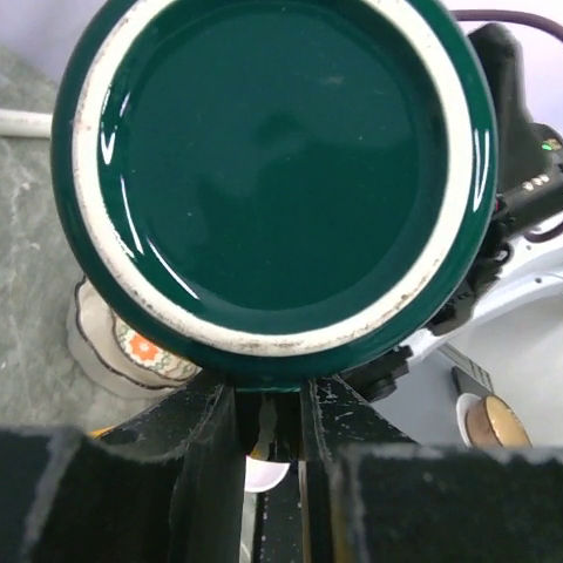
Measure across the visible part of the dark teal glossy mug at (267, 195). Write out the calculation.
Actual size: about 7.7 cm
Opposite edges: (56, 195), (494, 195)
Size in the image = 494 - 56 = 438 px
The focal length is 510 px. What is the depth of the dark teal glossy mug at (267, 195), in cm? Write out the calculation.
Distance = focal length * actual size / size in the image = 510 * 7.7 / 438 = 9.0 cm
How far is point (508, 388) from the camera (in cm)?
117.1
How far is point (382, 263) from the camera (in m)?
0.09
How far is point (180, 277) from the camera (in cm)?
9.4
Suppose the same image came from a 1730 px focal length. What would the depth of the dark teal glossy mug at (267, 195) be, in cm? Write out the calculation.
Distance = focal length * actual size / size in the image = 1730 * 7.7 / 438 = 30.4 cm
